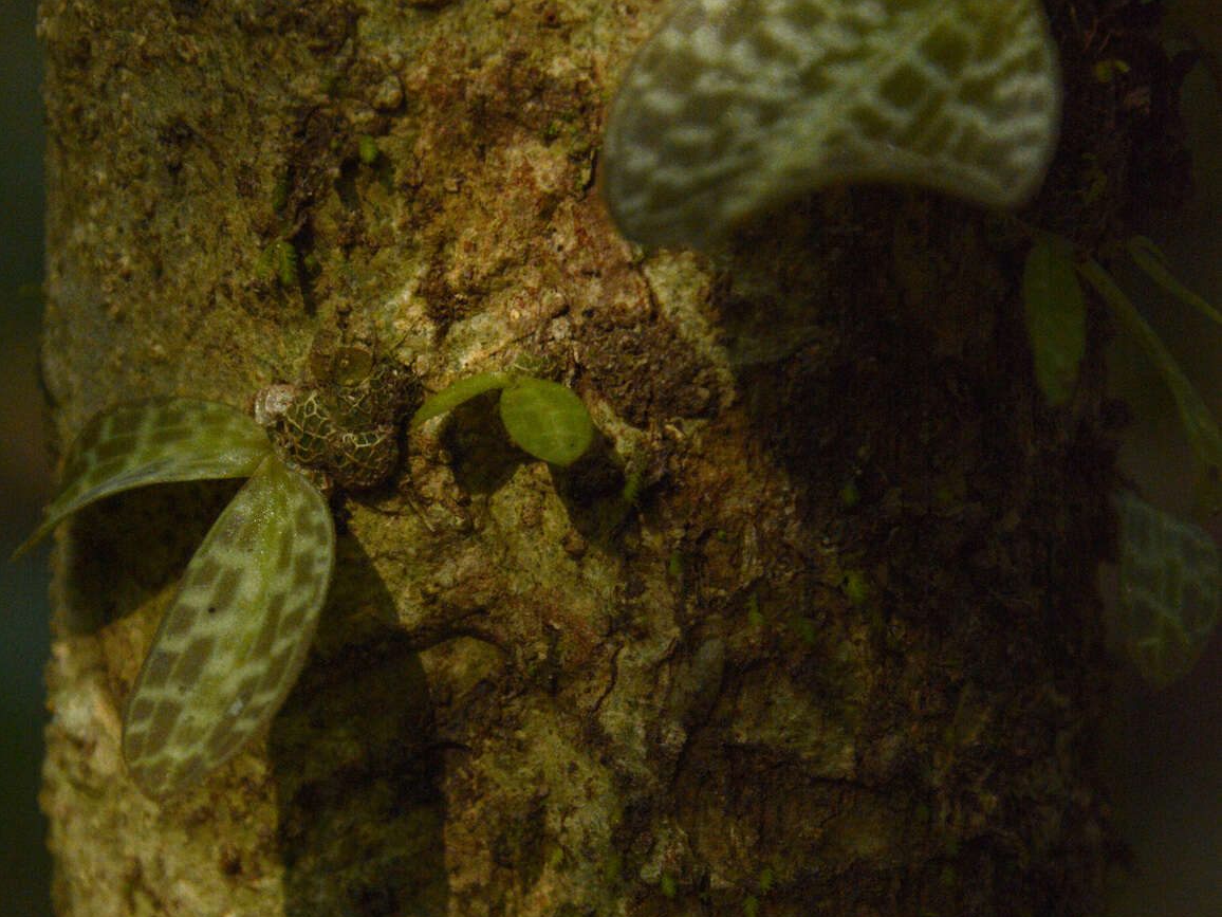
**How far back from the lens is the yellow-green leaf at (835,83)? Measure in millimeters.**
I'd estimate 172mm.

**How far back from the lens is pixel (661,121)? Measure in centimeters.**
The depth is 17cm.

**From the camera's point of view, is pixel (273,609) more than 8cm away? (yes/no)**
Yes.

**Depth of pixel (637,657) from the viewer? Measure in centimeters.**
19cm from the camera.

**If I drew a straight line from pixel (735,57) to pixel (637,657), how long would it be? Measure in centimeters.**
They're about 6cm apart.

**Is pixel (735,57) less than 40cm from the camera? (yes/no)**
Yes.

